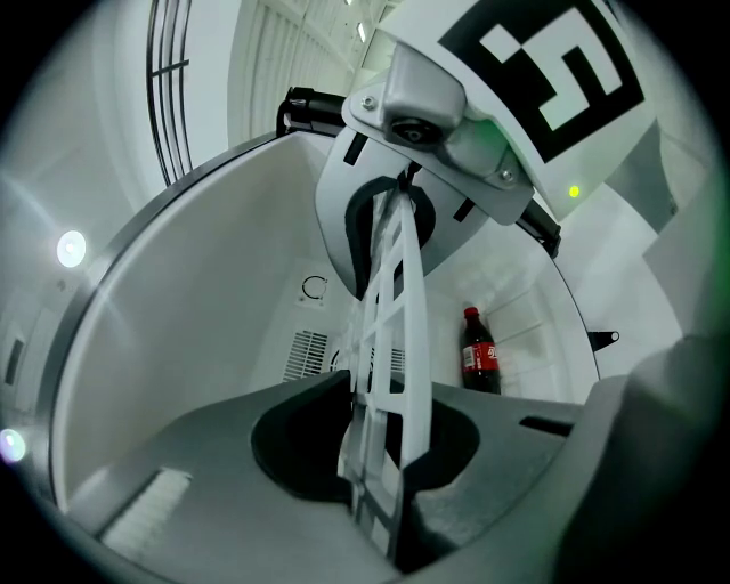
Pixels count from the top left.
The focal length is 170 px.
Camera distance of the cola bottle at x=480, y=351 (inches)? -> 9.9
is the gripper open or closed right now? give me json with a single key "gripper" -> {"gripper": "closed"}
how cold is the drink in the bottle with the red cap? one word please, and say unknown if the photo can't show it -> unknown
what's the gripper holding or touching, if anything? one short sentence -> it's holding a white grid-like panel between its fingers.
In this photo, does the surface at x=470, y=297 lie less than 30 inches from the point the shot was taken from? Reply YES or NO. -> YES
